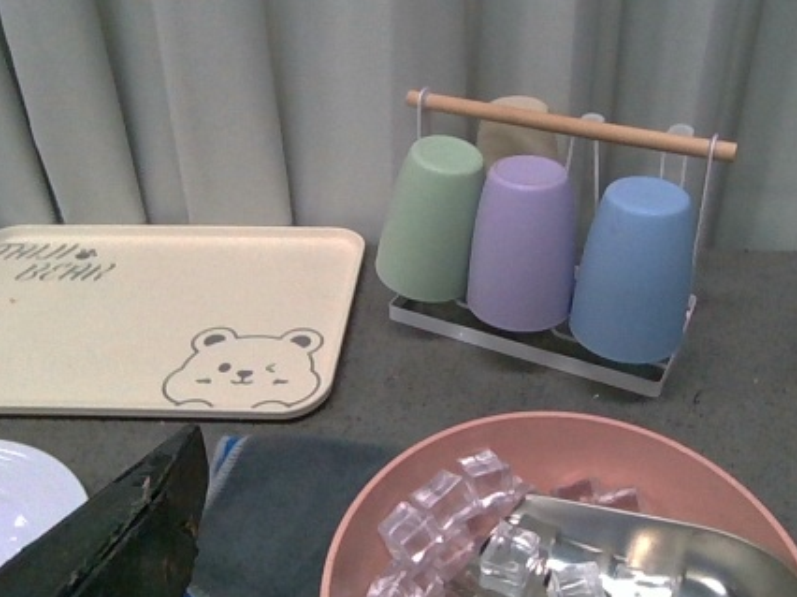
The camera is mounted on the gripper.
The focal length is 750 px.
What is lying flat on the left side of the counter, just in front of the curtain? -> A tray with a bear drawing
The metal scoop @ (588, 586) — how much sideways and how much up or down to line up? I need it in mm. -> right: 53 mm, down: 192 mm
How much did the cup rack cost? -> I can't tell the rack's price from a photo.
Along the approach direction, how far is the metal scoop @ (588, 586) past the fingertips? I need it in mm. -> 124 mm
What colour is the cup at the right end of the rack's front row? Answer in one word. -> Blue
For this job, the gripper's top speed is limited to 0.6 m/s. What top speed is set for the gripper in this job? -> 0.6 m/s
